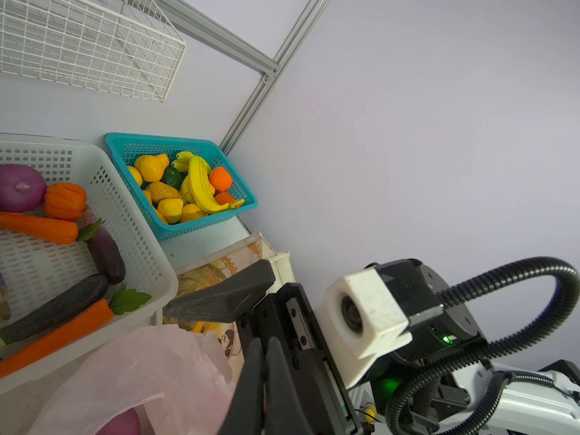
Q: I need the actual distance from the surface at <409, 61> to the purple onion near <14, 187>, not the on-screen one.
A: 79.7 centimetres
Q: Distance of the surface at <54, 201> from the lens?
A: Estimated at 38.1 centimetres.
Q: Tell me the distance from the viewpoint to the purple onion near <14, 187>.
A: 34.1 centimetres.
